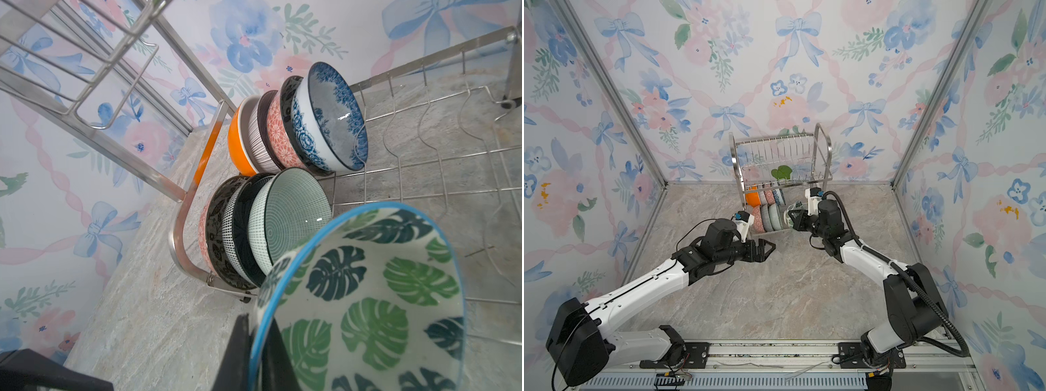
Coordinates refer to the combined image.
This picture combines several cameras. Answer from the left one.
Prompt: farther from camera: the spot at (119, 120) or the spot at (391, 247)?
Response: spot at (119, 120)

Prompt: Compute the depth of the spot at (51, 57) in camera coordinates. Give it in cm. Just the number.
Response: 53.4

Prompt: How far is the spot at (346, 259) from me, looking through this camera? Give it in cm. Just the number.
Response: 12.3

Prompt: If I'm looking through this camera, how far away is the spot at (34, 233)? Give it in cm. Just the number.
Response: 52.0

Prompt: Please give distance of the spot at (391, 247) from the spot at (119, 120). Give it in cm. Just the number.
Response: 75.0

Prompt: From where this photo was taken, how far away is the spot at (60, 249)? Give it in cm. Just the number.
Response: 55.9

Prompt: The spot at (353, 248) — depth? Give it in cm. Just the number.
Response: 12.2

